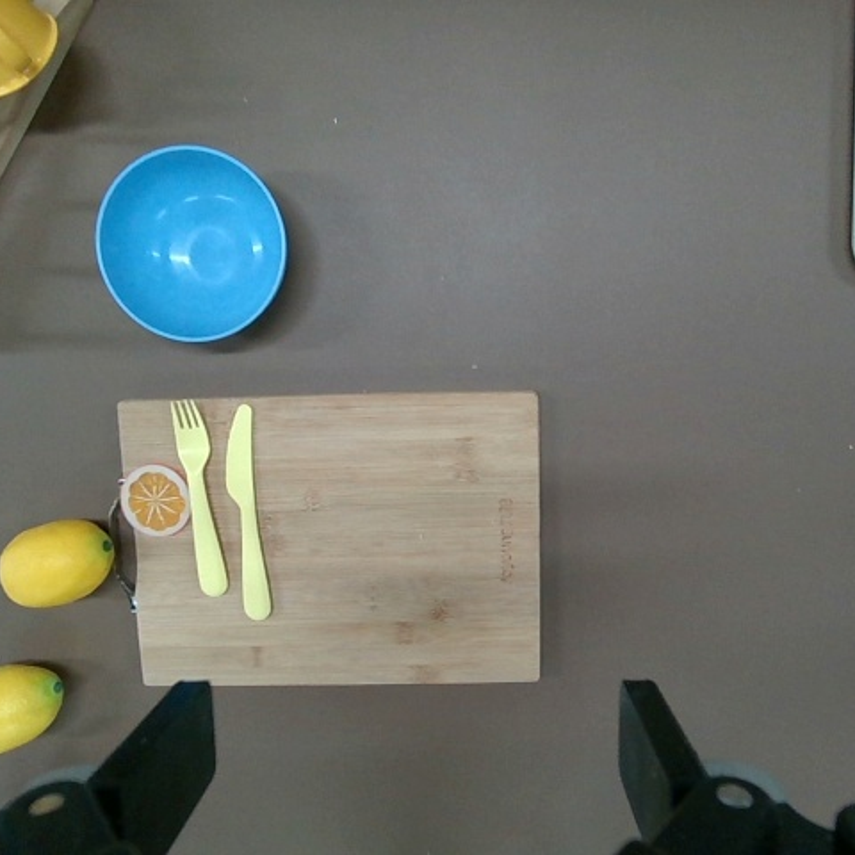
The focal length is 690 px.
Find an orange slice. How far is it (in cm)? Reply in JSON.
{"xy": [154, 494], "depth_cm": 54.2}
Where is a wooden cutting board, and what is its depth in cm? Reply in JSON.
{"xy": [398, 499], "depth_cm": 54.4}
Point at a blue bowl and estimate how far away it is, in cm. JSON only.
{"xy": [189, 227], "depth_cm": 51.6}
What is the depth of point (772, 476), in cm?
55.2
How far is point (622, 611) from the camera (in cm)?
56.7
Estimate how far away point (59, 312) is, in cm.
54.1
